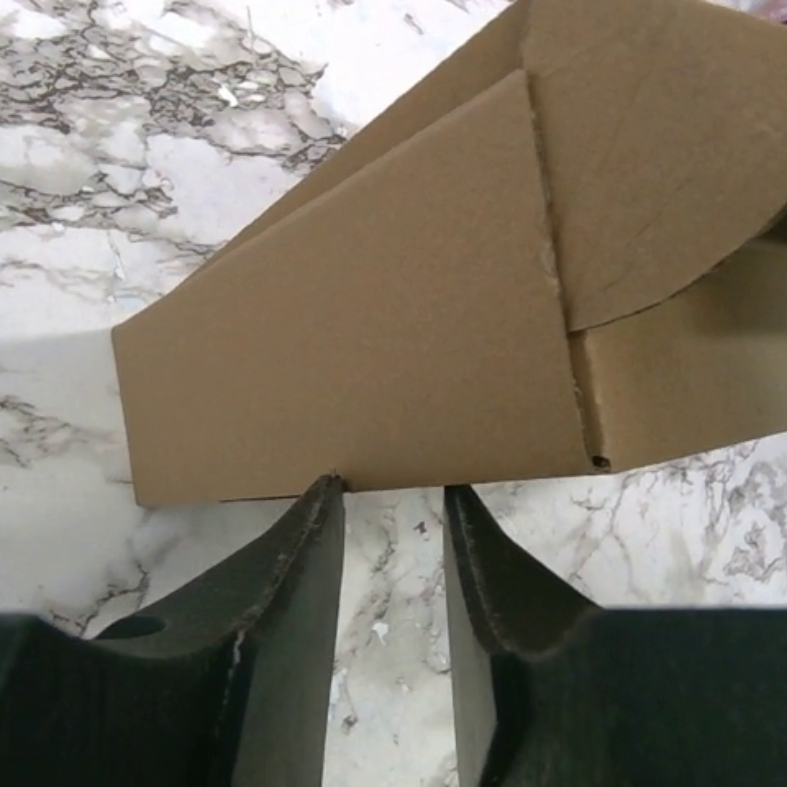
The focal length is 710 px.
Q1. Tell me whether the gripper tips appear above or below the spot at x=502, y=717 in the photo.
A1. In the photo, the gripper tips are above the spot at x=502, y=717.

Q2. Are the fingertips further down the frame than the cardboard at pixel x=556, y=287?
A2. Yes.

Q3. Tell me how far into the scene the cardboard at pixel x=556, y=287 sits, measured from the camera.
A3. Looks like 0.102 meters.

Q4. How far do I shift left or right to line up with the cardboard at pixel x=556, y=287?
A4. Close to 0.026 meters right.

